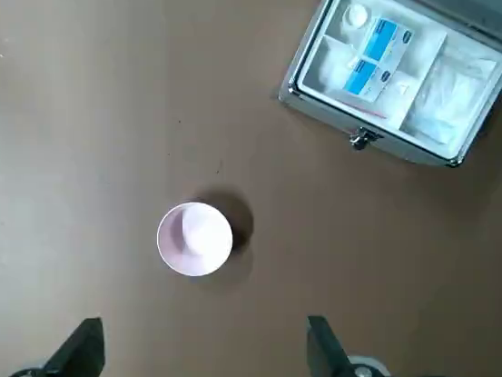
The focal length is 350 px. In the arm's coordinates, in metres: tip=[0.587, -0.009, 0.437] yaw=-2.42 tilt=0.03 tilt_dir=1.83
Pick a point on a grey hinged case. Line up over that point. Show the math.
Grey hinged case: at (402, 64)
Going straight down, the gripper lands at: (226, 193)
Error right in the picture ≈ 0.230 m
Error up in the picture ≈ 0.180 m
Picture right, in the arm's axes = (cos(yaw), sin(yaw)) = (cos(-2.42), sin(-2.42)) = (-0.751, -0.661)
Picture up, in the arm's axes = (-sin(yaw), cos(yaw)) = (0.661, -0.751)
Move = error right × picture right + error up × picture up = 0.230 × (-0.751, -0.661) + 0.180 × (0.661, -0.751) = (-0.054, -0.287) m
Target = tip + move = (0.587, -0.009) + (-0.054, -0.287) = (0.533, -0.296) m
Length of the move = √((-0.054)² + (-0.287)²) = 0.292 m
Already lined up (within 0.02 m)? 0.292 ≥ 0.02, so no
